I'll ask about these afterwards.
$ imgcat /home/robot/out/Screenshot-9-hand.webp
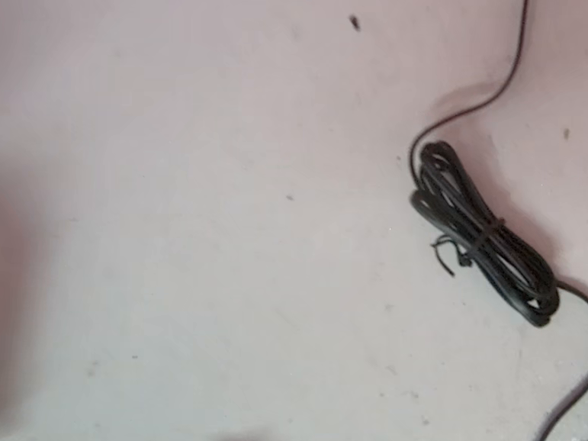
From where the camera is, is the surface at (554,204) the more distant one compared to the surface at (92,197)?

no

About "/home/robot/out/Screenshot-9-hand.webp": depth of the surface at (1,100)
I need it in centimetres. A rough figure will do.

30 cm

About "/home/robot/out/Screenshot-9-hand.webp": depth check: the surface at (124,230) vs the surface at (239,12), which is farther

the surface at (124,230)

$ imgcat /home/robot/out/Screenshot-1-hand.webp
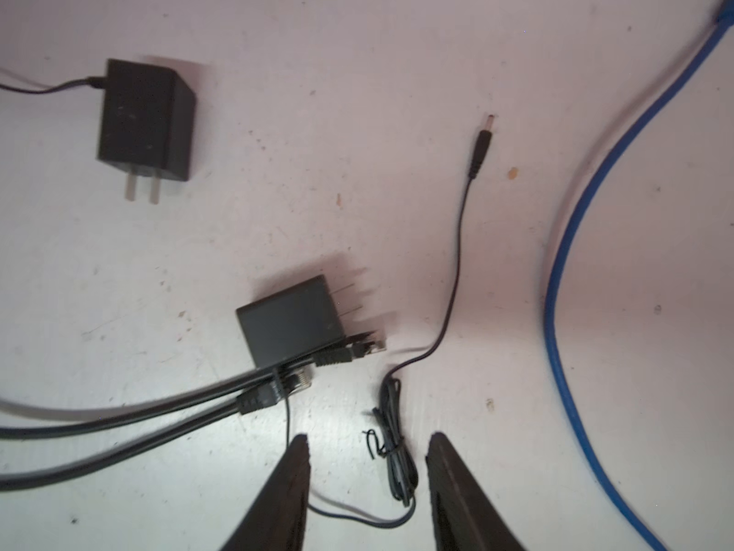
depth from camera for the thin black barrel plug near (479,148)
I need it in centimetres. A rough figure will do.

19 cm

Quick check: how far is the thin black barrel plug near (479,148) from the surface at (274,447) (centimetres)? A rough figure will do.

21 cm

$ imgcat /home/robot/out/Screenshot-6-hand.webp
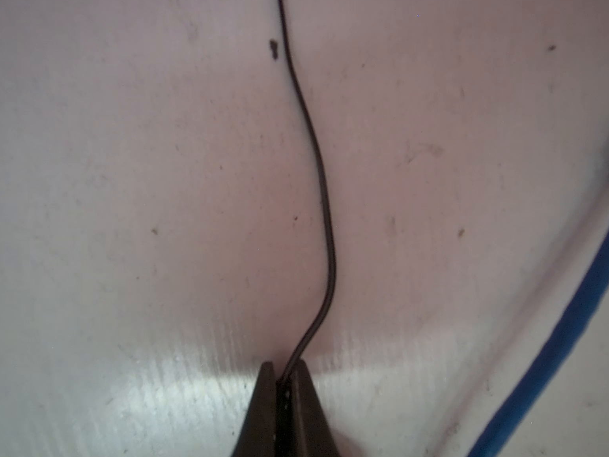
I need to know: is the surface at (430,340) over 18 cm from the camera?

no

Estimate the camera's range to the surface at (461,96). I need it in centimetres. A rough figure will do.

9 cm

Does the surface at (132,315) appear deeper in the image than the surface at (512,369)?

no

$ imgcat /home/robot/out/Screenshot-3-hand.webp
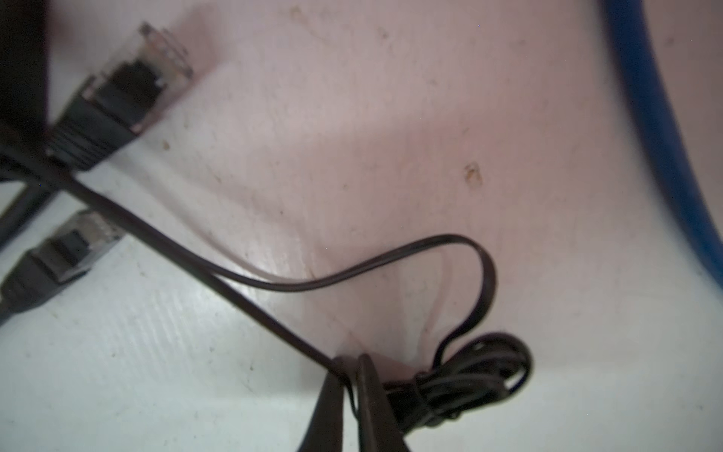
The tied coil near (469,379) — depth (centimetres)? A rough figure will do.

9 cm

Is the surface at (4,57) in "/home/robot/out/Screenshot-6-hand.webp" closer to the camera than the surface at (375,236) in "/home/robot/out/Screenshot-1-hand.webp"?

yes

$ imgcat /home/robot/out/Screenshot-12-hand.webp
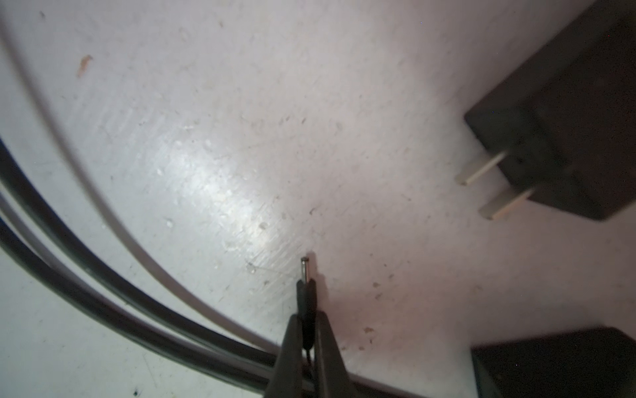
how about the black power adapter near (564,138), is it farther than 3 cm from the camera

yes

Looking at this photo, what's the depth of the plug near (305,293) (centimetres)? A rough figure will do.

9 cm

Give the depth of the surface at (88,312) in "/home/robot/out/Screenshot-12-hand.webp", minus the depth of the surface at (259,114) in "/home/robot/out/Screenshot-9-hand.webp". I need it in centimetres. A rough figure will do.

-11 cm

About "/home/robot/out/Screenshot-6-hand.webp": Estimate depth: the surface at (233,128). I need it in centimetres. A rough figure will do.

8 cm

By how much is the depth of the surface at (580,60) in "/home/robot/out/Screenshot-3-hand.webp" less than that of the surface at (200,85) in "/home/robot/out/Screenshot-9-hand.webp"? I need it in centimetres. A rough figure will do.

17 cm

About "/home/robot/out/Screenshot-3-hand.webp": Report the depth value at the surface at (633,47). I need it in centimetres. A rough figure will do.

6 cm

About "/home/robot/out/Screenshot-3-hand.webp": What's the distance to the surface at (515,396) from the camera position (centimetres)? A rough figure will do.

10 cm

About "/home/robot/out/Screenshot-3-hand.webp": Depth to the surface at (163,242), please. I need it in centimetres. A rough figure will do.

8 cm

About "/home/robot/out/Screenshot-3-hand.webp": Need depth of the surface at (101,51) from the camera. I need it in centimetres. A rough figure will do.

7 cm

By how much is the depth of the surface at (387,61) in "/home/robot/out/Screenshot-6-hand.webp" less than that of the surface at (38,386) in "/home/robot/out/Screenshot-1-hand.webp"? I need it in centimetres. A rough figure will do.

9 cm

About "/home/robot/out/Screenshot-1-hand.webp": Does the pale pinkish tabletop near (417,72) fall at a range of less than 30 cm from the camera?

yes

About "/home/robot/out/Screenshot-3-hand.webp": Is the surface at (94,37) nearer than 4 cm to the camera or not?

no

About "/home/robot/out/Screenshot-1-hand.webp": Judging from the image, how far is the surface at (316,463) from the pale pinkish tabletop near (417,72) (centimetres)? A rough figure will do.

23 cm

